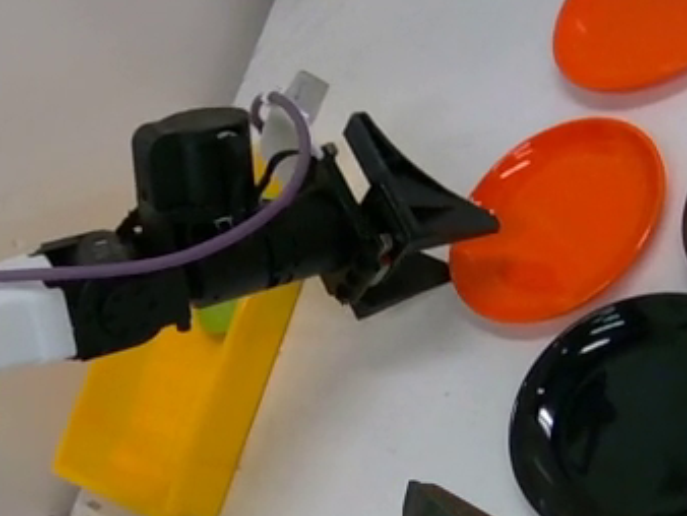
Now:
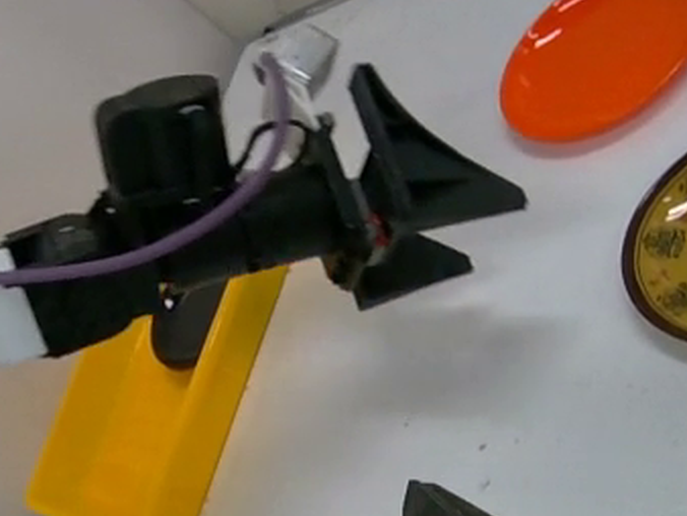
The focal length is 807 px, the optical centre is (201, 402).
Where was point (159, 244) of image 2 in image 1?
moved
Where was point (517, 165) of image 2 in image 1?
[569, 117]
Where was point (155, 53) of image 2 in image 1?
[184, 2]
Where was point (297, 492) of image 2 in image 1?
[331, 463]
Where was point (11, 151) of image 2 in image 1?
[35, 108]
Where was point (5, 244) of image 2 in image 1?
moved
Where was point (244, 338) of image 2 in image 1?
[277, 302]
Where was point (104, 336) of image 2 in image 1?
moved
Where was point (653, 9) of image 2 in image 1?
out of view
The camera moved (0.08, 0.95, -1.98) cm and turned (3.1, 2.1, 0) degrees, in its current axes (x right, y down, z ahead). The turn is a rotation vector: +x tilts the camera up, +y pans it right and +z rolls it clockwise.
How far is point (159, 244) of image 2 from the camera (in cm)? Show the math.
In image 1: it moved, so can't triangulate
Depth by eye ≈ 44.4 cm
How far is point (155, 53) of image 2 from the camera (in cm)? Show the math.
In image 1: (184, 2)
Lens distortion: small
Corrected for the turn = (184, 2) rotated by (-3.1, -2.1, 0) degrees = (155, 55)
Shift in y = 55 - 53 = 2 px, too small to triangulate
Depth by eye ≈ 102.0 cm
